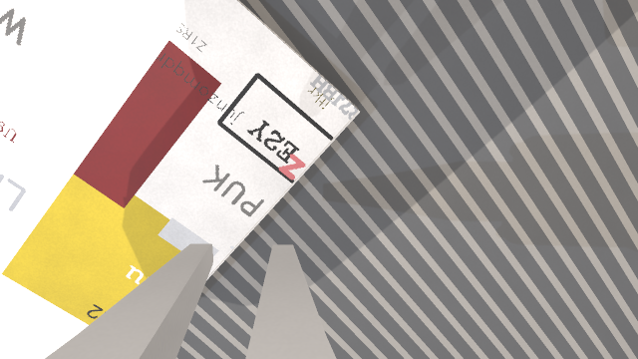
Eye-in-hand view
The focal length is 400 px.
Q: What is the depth value of the book at pixel column 139, row 148? In mm, please.
A: About 140 mm.
Q: Give me the depth of pixel column 114, row 202. In mm, please.
A: About 147 mm.
Q: Tell me the distance from the viewpoint to pixel column 353, row 205. In mm, please.
A: About 162 mm.
